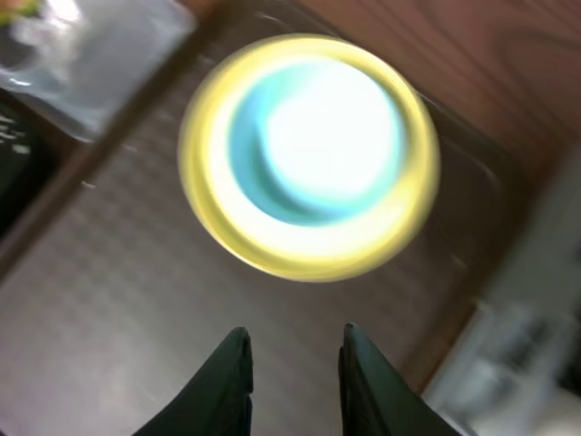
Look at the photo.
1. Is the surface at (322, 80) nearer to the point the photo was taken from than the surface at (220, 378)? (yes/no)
No.
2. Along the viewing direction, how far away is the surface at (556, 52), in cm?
32.7 cm.
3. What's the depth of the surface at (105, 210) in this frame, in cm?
30.8 cm.
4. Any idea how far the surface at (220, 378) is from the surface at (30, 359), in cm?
30.1 cm.
